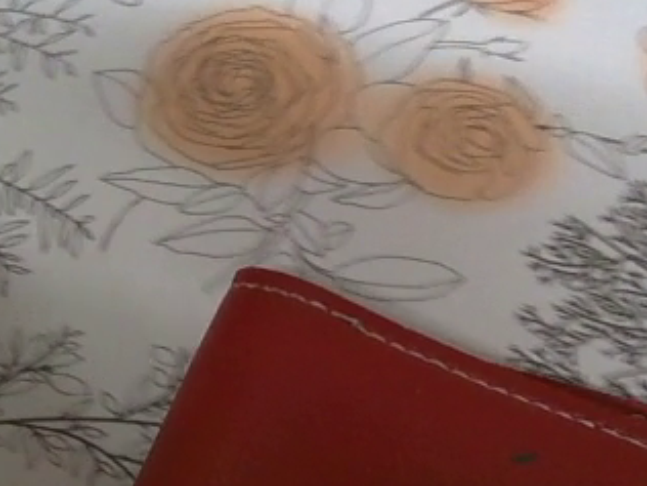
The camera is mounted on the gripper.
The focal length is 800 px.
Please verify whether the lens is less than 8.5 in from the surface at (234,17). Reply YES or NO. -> YES.
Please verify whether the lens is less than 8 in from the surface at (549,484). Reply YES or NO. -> YES.
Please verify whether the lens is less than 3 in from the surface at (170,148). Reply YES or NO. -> NO.
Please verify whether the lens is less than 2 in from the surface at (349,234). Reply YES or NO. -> NO.
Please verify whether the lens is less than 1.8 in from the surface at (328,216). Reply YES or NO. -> NO.
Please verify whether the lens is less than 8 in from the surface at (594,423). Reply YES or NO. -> YES.
